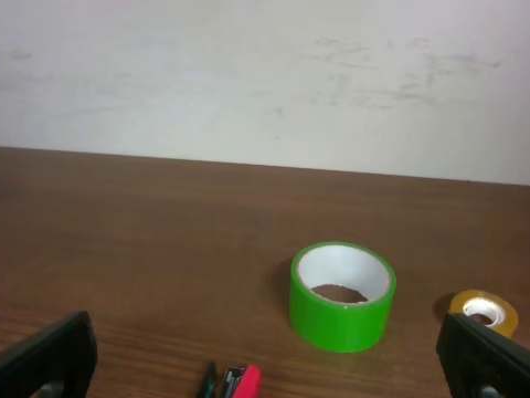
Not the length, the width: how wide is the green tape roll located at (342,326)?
8.1 centimetres.
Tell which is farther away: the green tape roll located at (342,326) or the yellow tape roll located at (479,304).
The yellow tape roll.
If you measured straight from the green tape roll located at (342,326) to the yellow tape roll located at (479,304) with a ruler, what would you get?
14.1 centimetres.
